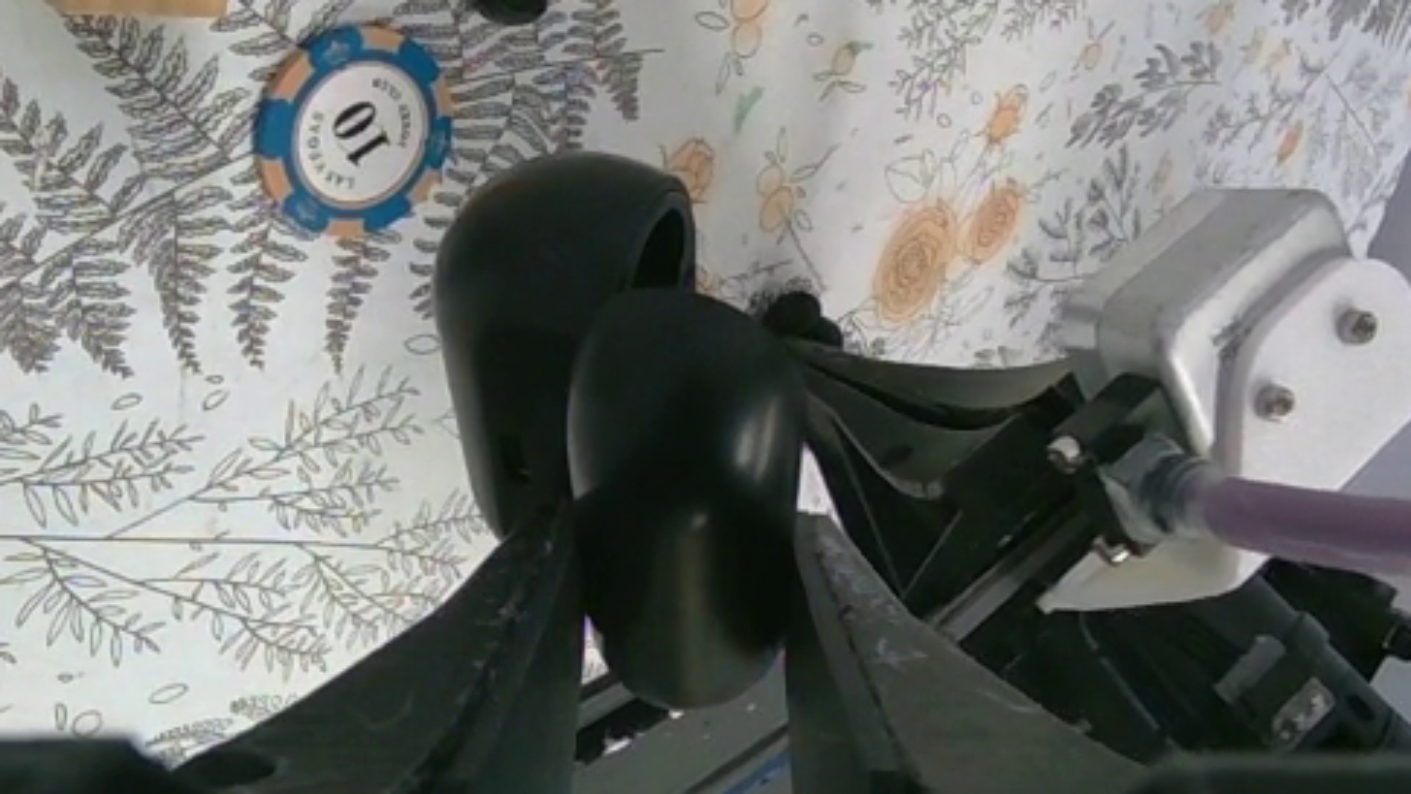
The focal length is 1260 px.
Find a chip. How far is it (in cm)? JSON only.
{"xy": [353, 114], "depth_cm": 22.9}
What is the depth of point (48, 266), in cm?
20.4
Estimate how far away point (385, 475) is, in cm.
27.6
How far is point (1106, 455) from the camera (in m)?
0.192
